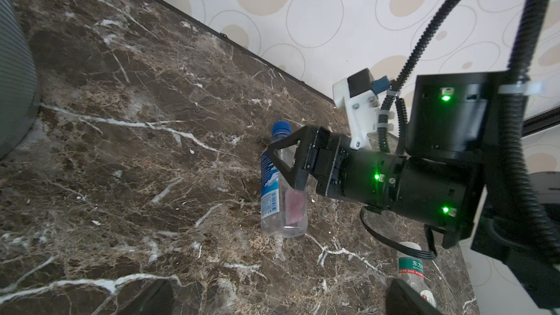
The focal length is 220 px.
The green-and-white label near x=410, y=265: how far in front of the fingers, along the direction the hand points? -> 20.9 centimeters
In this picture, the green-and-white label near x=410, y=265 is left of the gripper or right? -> right
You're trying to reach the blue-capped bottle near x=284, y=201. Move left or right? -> right
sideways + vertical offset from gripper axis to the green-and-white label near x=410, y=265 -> right: 24.0 centimeters / down: 22.7 centimeters
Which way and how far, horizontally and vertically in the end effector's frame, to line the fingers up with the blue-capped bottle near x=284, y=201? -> right: 1.1 centimeters / down: 7.0 centimeters
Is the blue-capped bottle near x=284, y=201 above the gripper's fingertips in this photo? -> yes
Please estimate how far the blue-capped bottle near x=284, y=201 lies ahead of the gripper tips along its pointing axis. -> 17.0 centimeters
